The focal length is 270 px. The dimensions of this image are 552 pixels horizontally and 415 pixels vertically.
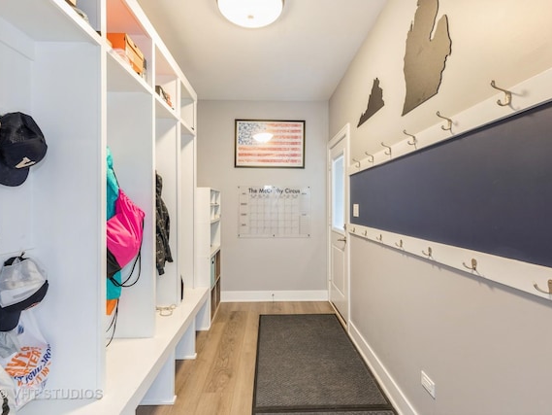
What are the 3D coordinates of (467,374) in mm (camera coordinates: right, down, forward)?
(804, 702, 1158)

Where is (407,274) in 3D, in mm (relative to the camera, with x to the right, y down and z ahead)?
(782, 397, 1629)

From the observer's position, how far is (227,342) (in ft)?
8.43

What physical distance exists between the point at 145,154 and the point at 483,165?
166cm

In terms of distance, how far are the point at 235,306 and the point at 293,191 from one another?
5.44ft

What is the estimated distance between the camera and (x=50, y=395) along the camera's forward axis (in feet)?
3.61

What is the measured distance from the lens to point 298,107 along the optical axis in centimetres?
369

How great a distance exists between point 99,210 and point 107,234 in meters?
0.27

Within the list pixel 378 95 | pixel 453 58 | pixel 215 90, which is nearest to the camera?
pixel 453 58

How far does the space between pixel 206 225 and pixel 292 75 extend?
1.83 m

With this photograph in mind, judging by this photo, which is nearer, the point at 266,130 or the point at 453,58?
the point at 453,58

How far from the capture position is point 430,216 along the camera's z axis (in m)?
1.40

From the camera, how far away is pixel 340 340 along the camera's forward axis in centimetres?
259

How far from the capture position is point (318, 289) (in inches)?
146

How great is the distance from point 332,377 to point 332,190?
2090 mm

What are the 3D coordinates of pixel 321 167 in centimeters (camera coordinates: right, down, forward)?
(62, -54, 372)

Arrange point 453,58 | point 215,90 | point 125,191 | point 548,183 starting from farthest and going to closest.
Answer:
point 215,90, point 125,191, point 453,58, point 548,183

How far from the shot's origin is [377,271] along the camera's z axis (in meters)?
2.06

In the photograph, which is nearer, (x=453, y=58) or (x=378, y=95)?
(x=453, y=58)

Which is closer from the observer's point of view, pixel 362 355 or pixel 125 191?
pixel 125 191

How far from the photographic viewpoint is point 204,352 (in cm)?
241

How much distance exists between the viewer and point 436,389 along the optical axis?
135 cm

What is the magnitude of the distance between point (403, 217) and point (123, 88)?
1779 mm
